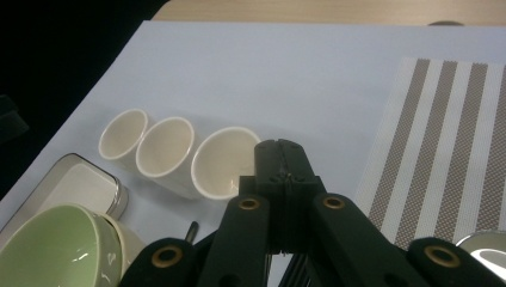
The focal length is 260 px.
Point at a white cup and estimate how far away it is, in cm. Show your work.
Position in the image: (166, 148)
Endpoints: (164, 120), (169, 189)
Size in the image = sqrt((169 - 164)^2 + (189 - 120)^2) = 69 px
Real size: about 6.7 cm
Depth = focal length * real size / size in the image = 260 * 6.7 / 69 = 25.2 cm
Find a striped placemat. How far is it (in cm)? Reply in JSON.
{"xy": [431, 194], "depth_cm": 20.3}
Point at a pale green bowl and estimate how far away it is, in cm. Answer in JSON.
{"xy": [62, 251], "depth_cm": 23.7}
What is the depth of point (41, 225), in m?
0.222
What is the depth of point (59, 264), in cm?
23.7
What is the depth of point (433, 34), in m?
0.273
